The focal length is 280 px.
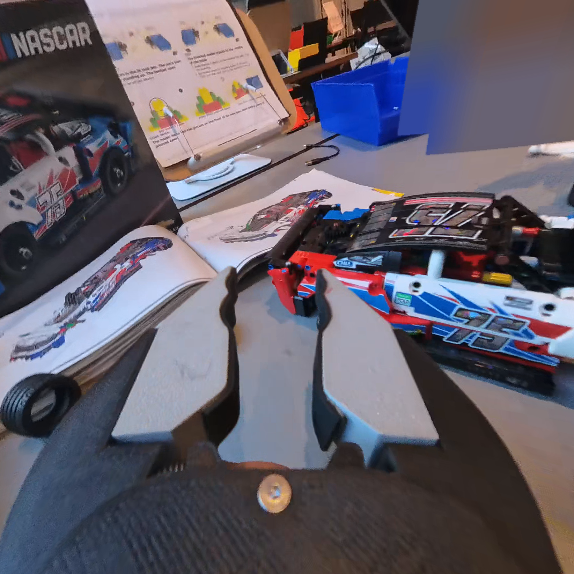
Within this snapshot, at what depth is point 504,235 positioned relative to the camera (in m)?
0.172

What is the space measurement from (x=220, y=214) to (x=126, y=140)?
145 millimetres

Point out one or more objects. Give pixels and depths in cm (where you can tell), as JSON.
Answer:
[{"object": "paper stand", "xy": [192, 59], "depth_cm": 49.0}, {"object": "open instruction book", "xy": [116, 299], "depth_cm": 27.0}, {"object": "blue bin", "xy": [359, 103], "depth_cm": 54.6}, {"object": "loose black tyre", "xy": [38, 409]}, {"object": "lego race car", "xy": [450, 280], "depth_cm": 17.8}]

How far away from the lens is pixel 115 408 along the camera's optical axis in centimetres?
6.5

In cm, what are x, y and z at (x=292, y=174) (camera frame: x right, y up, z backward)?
(0.7, 21.2, -53.9)

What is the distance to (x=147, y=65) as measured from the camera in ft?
1.483

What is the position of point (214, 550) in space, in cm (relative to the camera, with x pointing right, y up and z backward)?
(-1.1, -4.1, -4.2)

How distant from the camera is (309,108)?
2519 mm

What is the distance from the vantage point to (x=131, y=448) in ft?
0.190

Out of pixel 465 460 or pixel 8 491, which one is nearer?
pixel 465 460

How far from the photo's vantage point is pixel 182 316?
9.7cm

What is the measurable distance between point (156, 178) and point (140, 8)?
31.3cm

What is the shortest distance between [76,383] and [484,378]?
0.291 metres

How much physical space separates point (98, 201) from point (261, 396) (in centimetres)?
33.6

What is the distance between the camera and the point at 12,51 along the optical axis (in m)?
0.267

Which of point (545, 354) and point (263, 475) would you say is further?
point (545, 354)

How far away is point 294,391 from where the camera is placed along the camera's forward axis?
0.193 m

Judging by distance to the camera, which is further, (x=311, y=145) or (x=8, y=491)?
(x=311, y=145)
